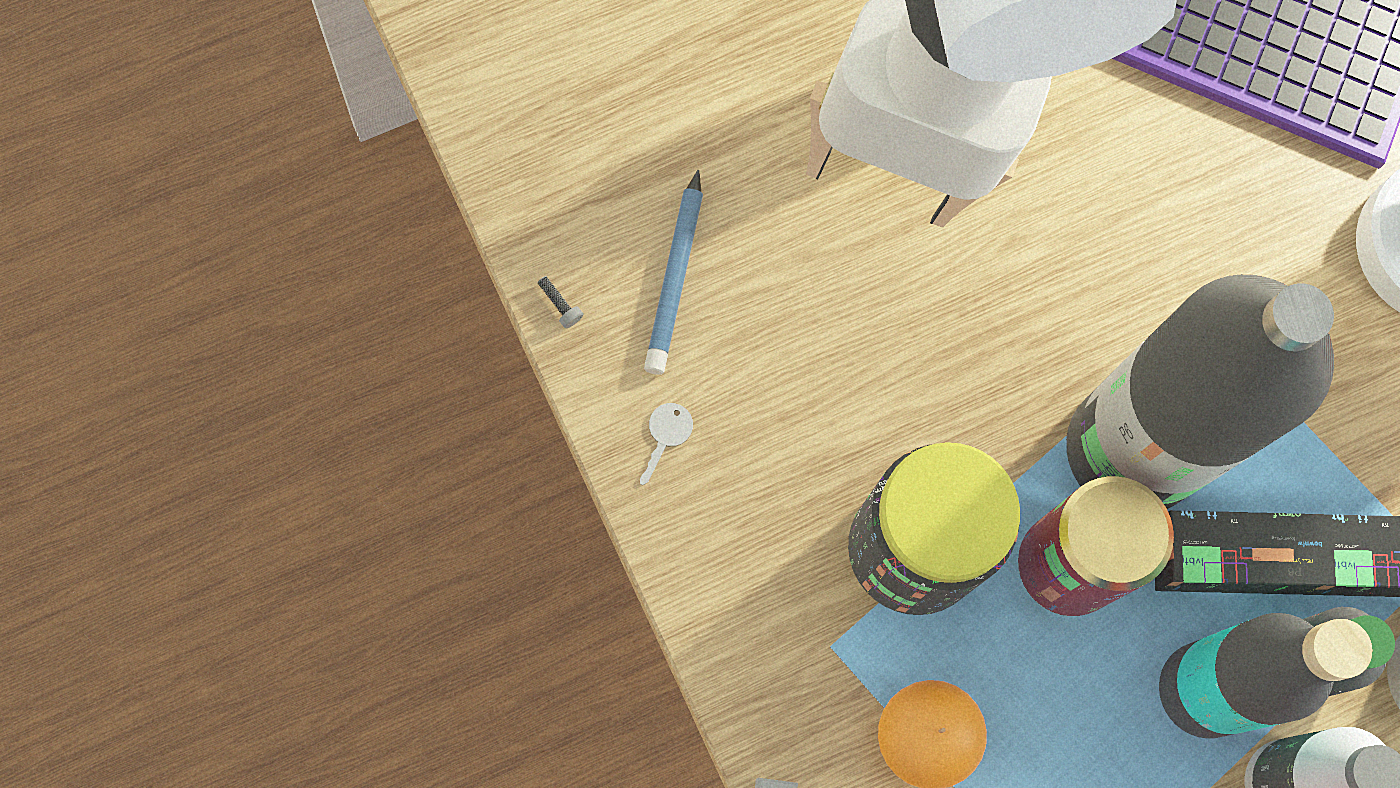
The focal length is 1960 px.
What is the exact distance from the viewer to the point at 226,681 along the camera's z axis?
6.499ft

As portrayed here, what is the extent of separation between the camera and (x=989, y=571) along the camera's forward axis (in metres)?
1.109

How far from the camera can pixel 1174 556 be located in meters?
1.195

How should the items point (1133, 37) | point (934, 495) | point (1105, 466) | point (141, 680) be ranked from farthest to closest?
point (141, 680) > point (1105, 466) > point (934, 495) > point (1133, 37)

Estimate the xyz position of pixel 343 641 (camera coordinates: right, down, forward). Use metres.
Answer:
(-0.363, 0.252, 1.996)

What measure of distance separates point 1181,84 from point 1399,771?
48.1 cm

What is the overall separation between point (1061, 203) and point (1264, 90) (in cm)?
15.6

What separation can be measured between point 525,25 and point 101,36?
1004 mm

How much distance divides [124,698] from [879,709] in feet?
3.399

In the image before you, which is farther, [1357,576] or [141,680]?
[141,680]

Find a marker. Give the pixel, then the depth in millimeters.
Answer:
(674,277), 1252 millimeters

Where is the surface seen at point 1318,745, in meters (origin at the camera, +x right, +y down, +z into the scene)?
(0.349, 0.198, 1.108)

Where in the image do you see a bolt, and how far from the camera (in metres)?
(560, 304), 1.247 metres

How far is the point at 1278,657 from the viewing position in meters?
1.043

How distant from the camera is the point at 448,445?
205.0cm

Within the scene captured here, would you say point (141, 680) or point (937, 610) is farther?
point (141, 680)

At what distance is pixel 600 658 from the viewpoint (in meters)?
2.005

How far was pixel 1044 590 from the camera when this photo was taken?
46.81 inches

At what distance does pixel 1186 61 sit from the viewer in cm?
130.1
